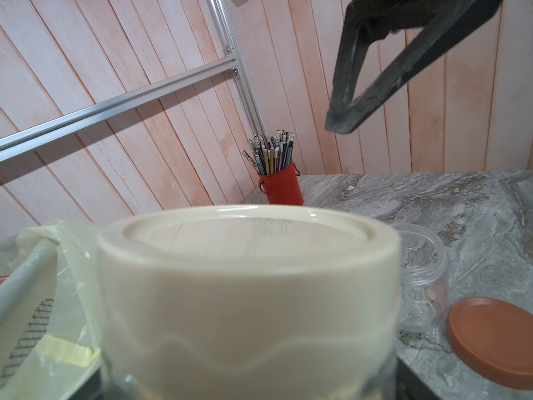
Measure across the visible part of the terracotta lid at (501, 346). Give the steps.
Actual size ~ 8.1 cm
Edge pixels: (488, 378), (519, 307)
Apparent size = sqrt((519 - 488)**2 + (378 - 307)**2) = 77 px
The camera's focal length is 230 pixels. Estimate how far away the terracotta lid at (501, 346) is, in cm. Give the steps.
Distance = focal length * actual size / apparent size = 230 * 8.1 / 77 = 24.2 cm
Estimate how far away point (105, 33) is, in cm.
48.0
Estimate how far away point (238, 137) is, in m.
0.744
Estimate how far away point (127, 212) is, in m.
0.520
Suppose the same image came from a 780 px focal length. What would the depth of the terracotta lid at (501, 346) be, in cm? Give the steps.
Distance = focal length * actual size / apparent size = 780 * 8.1 / 77 = 82.1 cm
